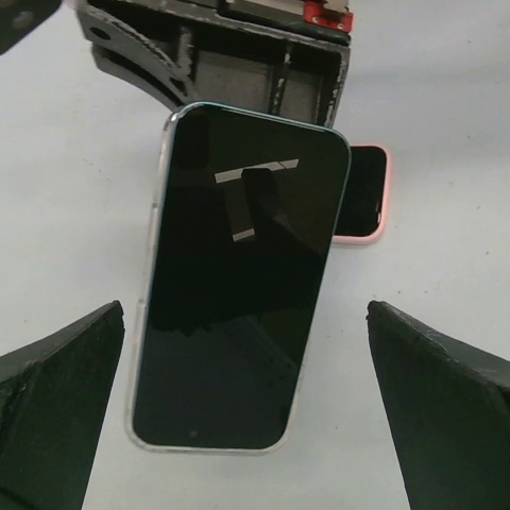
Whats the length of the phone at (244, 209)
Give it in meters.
About 0.141 meters
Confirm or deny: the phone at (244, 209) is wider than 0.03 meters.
Yes
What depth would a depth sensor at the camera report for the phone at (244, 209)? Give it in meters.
About 0.156 meters
